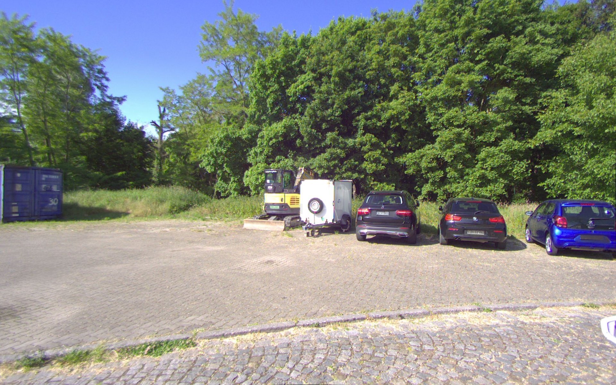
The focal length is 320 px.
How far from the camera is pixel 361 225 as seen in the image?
380 inches

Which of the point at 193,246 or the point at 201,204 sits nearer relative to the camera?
the point at 193,246

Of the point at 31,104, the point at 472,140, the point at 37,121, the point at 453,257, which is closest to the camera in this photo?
the point at 453,257

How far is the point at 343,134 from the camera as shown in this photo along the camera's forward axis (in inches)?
1016

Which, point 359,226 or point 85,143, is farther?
point 85,143

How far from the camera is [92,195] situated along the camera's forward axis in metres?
20.9

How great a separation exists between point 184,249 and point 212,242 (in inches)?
41.3

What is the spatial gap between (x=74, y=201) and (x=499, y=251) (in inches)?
854

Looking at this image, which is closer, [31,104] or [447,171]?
[447,171]

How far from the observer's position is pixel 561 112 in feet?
55.6

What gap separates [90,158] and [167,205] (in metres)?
17.3

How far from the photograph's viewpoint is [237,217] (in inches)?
664

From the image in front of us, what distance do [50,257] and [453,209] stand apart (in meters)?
10.3

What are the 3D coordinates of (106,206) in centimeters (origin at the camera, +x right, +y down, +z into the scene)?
(-1222, 67, 1894)

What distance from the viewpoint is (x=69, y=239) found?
981 cm

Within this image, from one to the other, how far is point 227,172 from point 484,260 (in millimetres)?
25089

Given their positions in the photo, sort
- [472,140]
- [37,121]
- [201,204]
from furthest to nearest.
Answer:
1. [37,121]
2. [472,140]
3. [201,204]

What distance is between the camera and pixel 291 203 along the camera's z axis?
1439 cm

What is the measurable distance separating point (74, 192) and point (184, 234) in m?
16.7

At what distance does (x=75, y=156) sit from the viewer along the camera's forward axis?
29.7 meters

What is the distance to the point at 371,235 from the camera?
11067 mm

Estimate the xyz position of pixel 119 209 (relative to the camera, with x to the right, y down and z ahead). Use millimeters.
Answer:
(-11203, 854, 18572)

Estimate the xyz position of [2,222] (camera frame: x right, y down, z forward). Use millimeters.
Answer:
(-13003, 1104, 13327)
